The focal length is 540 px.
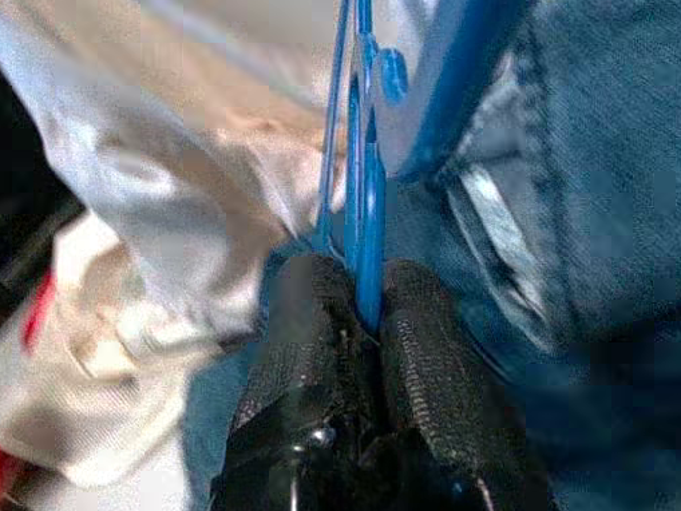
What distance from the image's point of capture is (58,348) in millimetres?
409

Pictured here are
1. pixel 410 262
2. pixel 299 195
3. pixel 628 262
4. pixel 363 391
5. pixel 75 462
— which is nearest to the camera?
pixel 363 391

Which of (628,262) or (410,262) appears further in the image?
(628,262)

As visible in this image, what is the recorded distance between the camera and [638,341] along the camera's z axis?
0.152 meters

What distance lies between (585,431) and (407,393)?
131 mm

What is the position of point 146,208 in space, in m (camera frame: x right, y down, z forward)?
(-0.090, -0.022, 0.246)

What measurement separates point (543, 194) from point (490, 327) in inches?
1.81

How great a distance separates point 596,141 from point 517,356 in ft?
0.225

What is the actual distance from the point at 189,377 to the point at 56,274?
20.8cm

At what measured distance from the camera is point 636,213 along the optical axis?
0.130 m

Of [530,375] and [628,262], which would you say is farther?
[530,375]

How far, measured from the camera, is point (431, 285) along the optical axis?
8.3 cm

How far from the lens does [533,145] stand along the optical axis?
15.4 cm

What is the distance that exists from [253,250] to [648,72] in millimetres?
195

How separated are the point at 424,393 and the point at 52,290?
0.471 meters

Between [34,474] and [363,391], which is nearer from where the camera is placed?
[363,391]

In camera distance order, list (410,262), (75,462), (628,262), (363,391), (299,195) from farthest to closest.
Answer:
1. (75,462)
2. (299,195)
3. (628,262)
4. (410,262)
5. (363,391)

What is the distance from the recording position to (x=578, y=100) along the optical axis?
0.147m

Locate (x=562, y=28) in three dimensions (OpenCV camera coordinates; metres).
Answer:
(0.063, -0.064, 0.153)

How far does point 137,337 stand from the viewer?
14.53 inches

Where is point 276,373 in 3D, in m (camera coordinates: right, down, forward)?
(-0.008, 0.014, 0.066)

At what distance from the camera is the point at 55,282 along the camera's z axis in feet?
1.508

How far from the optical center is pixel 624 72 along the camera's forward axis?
140mm
